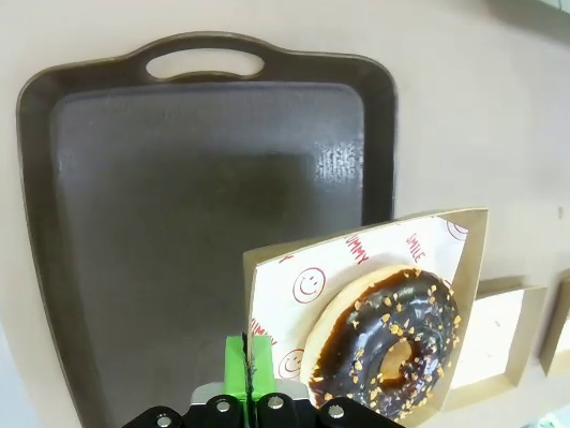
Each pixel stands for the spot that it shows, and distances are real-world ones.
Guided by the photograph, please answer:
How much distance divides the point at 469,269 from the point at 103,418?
0.361 metres

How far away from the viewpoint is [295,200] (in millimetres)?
314

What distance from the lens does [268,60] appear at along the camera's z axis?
10.66 inches

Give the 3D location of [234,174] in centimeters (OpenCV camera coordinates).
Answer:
(-3.9, -3.1, 30.0)

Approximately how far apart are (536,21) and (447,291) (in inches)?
14.03

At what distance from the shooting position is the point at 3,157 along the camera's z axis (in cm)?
25.9

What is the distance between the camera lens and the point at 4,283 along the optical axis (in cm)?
28.1

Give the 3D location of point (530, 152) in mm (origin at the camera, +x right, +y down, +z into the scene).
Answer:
(266, -69, 360)

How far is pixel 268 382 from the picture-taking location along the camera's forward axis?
0.362ft

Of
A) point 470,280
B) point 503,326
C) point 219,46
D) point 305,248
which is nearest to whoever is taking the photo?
point 305,248

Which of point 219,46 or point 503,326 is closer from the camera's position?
point 219,46

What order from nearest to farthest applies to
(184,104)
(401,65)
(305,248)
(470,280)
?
1. (305,248)
2. (470,280)
3. (184,104)
4. (401,65)

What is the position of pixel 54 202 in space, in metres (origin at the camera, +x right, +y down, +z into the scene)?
(-0.184, -0.012, 0.273)

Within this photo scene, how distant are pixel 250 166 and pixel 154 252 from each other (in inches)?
4.07

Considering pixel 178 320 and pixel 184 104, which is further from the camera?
pixel 178 320

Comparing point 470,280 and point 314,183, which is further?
point 314,183

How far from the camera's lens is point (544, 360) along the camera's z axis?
42.7cm

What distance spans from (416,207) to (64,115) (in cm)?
31.0

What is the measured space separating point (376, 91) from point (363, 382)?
22.1 cm

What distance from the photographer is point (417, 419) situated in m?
0.213

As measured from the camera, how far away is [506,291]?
381 millimetres

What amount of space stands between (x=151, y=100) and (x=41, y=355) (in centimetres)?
25.9

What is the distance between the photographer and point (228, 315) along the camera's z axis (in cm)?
32.6
